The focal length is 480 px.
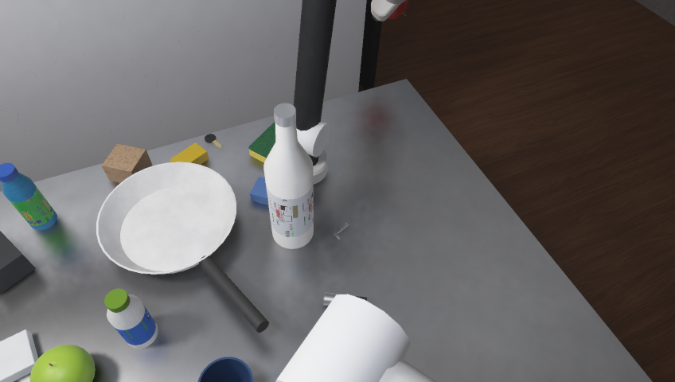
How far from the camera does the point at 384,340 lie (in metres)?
0.41

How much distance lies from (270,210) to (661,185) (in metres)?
1.90

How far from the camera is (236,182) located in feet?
3.13

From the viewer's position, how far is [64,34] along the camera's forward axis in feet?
3.30

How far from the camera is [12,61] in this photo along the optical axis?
3.286 feet

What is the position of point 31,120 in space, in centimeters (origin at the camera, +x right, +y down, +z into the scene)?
(-71.1, -16.4, 111.8)

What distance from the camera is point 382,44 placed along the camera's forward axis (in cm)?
254.1

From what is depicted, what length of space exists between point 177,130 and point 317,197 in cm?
58.1

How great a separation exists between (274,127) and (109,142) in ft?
1.70

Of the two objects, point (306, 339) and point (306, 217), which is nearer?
point (306, 339)

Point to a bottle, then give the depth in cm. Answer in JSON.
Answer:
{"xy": [130, 318], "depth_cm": 67.9}

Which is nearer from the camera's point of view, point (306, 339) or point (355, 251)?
point (306, 339)

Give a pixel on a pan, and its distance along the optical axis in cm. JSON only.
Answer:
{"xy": [173, 225], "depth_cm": 88.4}

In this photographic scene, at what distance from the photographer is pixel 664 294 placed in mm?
1704

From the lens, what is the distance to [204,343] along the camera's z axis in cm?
75.8

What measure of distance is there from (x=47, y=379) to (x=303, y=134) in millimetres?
530

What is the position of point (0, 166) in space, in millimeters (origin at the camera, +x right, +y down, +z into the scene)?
(-544, -39, 777)

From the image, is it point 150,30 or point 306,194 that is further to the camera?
point 150,30

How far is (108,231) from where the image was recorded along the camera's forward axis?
845 millimetres
